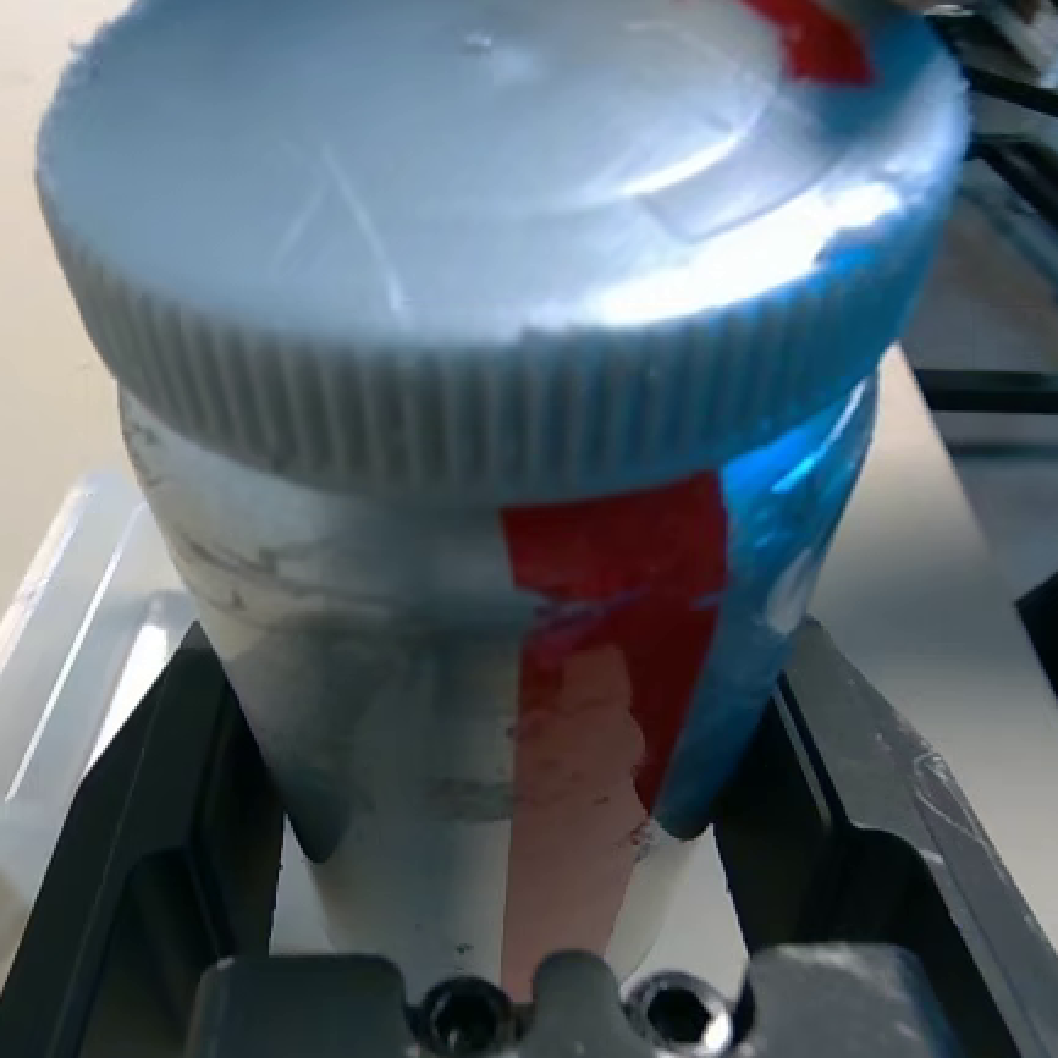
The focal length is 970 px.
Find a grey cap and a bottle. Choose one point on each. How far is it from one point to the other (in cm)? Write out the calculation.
Grey cap: at (499, 243), depth ≈ 5.0 cm
Bottle: at (494, 296), depth ≈ 4.9 cm
Gap in the image plane ≈ 0.3 cm
Depth gap = 5.0 - 4.9 = 0.1 cm
Total distance = √(gap in the image plane² + depth gap²) = √(0.3² + 0.1²) = 0.3 cm
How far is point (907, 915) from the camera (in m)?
0.08
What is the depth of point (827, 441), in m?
0.06
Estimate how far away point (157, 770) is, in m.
0.09
